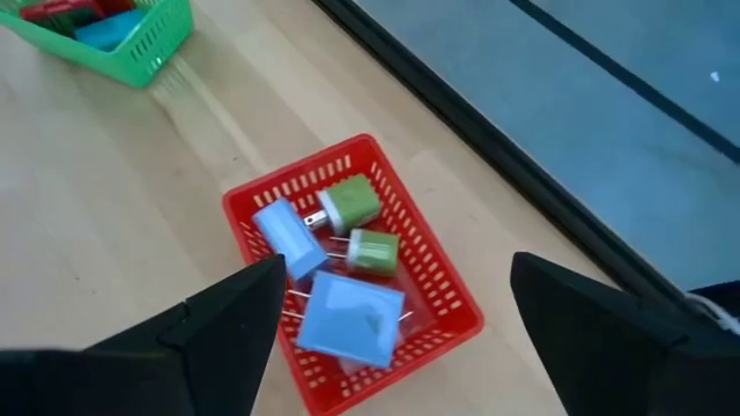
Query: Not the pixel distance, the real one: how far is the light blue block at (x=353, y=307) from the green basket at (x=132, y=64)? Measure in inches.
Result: It's about 11.2 inches.
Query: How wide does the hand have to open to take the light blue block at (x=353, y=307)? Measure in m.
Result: 0.055 metres
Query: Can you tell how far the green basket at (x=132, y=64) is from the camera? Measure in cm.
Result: I'd estimate 32.1 centimetres.
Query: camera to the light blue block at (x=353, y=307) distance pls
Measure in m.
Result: It's about 0.223 metres away.
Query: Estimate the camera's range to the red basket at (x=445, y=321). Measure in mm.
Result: About 259 millimetres.
